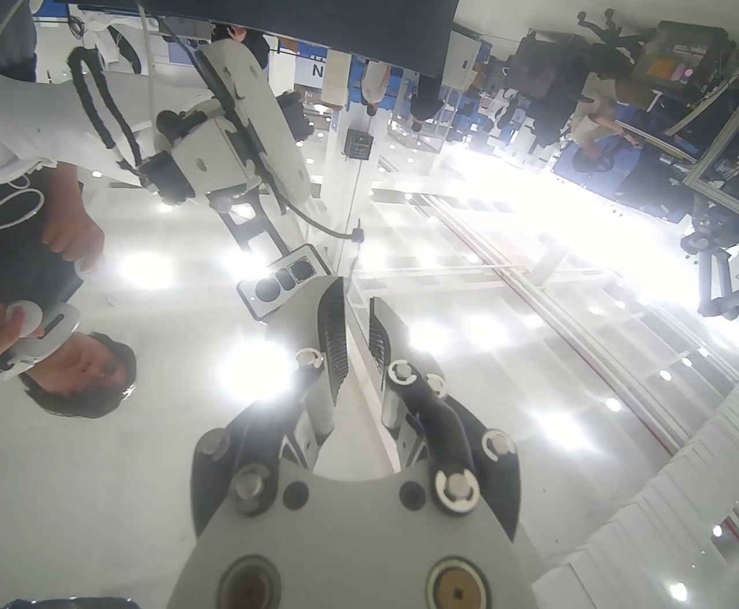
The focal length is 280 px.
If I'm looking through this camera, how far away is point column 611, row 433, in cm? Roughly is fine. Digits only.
405
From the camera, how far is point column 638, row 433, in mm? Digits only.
4025
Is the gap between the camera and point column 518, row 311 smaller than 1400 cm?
Yes
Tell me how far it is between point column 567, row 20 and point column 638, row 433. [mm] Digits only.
5658
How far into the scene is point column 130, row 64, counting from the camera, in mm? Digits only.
1468
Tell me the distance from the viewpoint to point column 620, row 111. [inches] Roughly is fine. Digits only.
88
